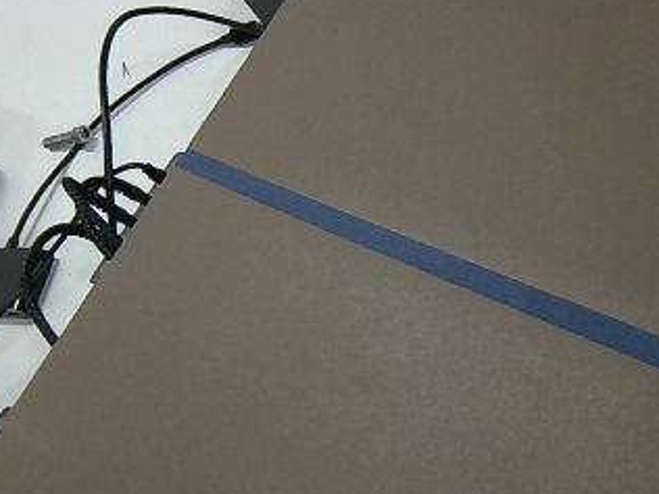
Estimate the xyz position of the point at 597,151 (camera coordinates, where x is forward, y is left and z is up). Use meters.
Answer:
(0.347, -0.098, 0.035)

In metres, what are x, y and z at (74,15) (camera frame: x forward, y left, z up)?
(0.760, 0.190, 0.174)

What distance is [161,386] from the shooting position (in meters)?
0.395

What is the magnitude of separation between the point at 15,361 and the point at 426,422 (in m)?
0.348

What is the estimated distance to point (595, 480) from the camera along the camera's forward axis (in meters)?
0.289

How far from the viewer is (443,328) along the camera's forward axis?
0.343 m

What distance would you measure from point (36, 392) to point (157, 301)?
0.066 metres

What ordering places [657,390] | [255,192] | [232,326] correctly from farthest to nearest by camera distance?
1. [255,192]
2. [232,326]
3. [657,390]

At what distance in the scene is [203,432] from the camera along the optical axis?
373mm

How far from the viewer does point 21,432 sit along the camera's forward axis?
1.375ft

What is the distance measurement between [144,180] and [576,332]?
0.357 meters

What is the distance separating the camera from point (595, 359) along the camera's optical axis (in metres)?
0.309

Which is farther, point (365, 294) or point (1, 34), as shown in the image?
point (1, 34)

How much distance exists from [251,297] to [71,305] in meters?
0.235

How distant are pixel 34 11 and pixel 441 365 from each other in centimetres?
57.1

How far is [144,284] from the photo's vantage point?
427 mm

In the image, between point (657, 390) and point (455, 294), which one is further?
point (455, 294)

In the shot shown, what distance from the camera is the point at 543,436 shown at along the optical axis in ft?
1.000

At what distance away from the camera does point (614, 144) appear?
1.133ft

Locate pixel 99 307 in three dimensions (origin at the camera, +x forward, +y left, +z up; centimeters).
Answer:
(43.3, 9.9, -2.7)

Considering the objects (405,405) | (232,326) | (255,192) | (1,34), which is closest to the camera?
(405,405)

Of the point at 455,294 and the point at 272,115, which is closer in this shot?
the point at 455,294

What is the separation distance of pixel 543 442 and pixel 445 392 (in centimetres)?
4.1
